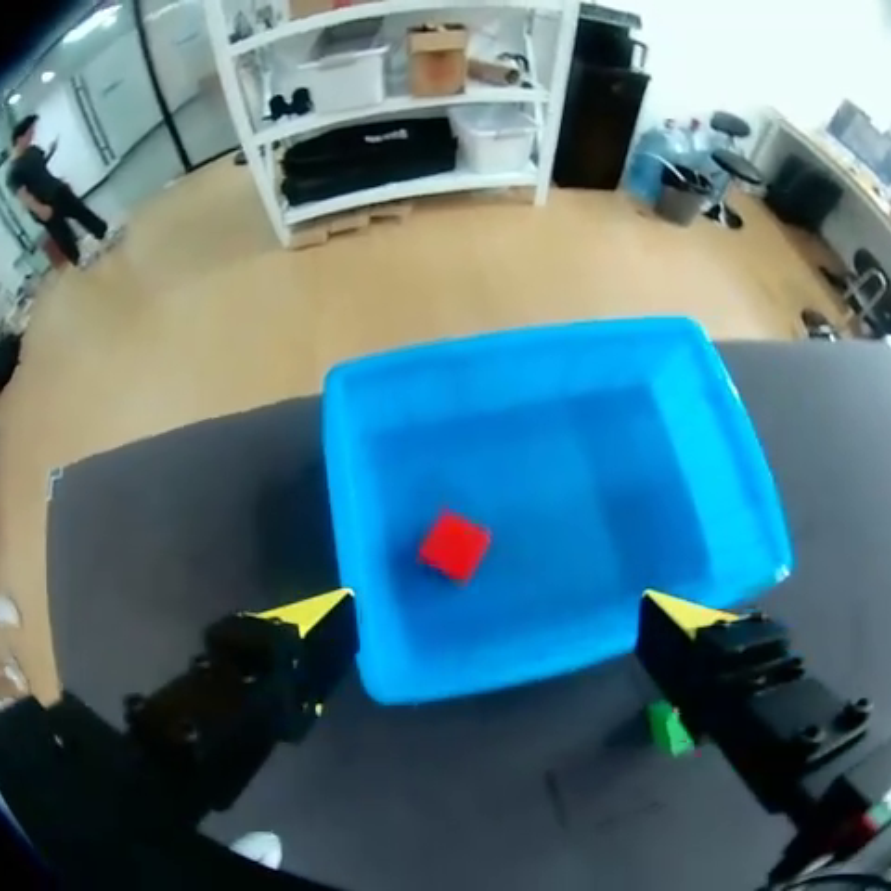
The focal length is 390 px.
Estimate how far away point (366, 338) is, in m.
1.17
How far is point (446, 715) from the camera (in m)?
0.20
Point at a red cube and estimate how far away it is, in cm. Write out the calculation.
Pixel: (455, 546)
Edge pixels: (429, 533), (480, 560)
Size in the image = sqrt((480 - 429)^2 + (560 - 533)^2) = 58 px
Actual size: about 3.0 cm
Distance from the camera = focal length * actual size / size in the image = 390 * 3.0 / 58 = 20.2 cm
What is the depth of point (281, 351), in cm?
114.2
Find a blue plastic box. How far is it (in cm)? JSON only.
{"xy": [593, 440], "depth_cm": 26.0}
